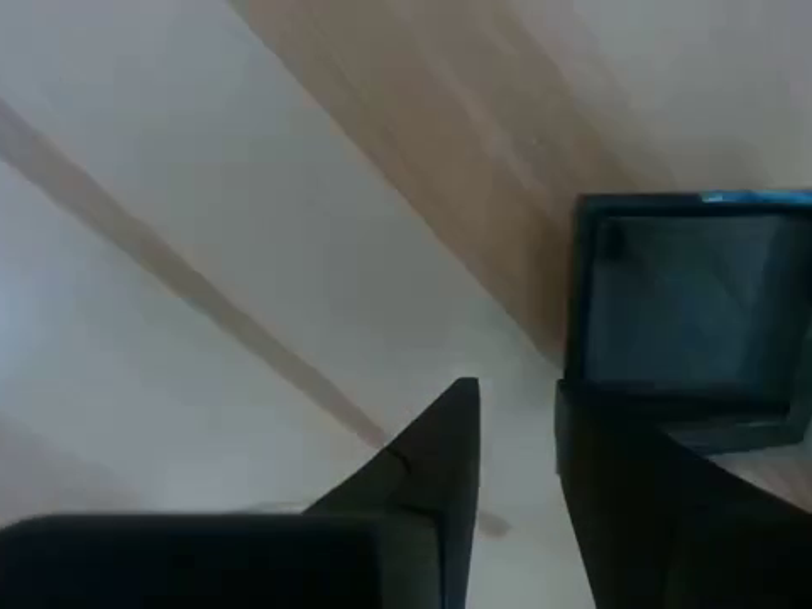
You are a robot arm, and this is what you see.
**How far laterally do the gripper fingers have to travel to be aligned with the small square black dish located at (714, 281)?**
Right: 44 millimetres.

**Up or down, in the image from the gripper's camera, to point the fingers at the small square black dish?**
Up.

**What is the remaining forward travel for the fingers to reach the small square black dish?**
19 millimetres.

